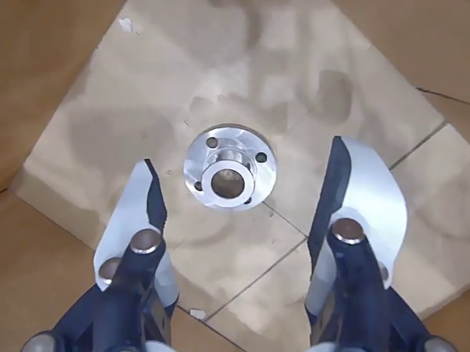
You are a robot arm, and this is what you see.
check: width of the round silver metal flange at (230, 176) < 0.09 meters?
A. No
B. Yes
B
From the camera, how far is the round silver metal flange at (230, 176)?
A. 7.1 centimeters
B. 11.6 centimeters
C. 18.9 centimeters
C
